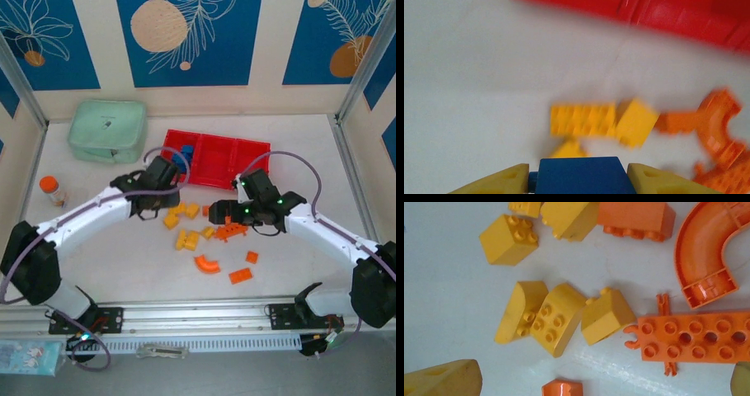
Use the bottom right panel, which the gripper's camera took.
The up/down offset of the orange block at 637,218 from the tool axis, in the tool frame, is 3.5 cm up.
Taken left-right from the claw, the large orange arch at 714,240 is located 7.0 cm to the right.
The flat orange plate at 720,336 lies roughly 9.5 cm from the fingertips.
In the gripper's frame, the large orange arch at 714,240 sits relative to its pointing line, up or down, at 2.3 cm up.
Projected onto the approach axis, the distance from the fingertips to the orange block at 637,218 comes to 9.9 cm.
